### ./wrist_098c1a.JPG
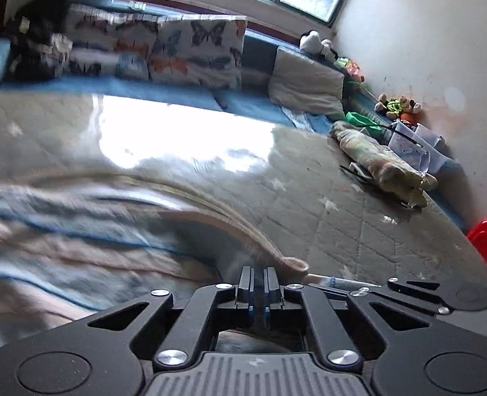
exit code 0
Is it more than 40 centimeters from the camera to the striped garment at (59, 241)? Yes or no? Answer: No.
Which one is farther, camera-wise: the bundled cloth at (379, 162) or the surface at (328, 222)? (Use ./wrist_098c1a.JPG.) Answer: The bundled cloth at (379, 162).
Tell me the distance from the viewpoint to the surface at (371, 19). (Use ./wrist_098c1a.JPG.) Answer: 213.7 centimeters.
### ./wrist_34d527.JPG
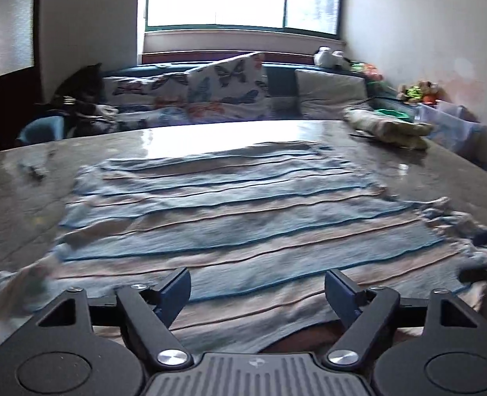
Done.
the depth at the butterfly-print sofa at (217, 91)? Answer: 188.0 centimeters.
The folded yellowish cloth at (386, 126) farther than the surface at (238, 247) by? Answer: 28.4 centimeters.
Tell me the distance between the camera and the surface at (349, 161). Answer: 45.4 centimeters.
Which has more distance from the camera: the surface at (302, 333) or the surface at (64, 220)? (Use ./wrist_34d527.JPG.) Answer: The surface at (64, 220).
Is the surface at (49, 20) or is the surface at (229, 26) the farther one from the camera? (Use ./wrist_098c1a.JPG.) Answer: The surface at (229, 26).
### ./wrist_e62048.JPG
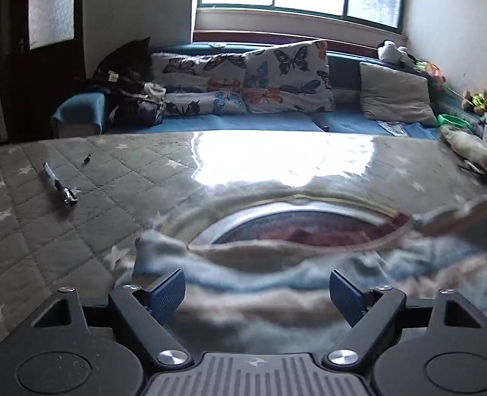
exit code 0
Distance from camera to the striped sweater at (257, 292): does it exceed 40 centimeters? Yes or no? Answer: No.
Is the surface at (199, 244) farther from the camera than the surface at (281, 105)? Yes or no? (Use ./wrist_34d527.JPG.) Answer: No.
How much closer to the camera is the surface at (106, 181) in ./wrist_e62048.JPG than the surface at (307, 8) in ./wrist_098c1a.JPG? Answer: 212.0 centimeters.
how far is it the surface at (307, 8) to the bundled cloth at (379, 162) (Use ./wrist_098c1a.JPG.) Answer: 277.1 centimeters.
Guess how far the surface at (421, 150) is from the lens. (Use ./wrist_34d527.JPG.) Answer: 56.3 centimeters.
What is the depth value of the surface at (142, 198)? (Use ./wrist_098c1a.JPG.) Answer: 26.4 centimeters.
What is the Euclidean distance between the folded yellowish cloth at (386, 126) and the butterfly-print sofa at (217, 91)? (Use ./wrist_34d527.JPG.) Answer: 152.0 centimeters.
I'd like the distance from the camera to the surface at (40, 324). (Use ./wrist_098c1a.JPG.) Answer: 13.3 centimeters.
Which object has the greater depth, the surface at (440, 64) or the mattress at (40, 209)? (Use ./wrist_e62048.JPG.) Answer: The surface at (440, 64).
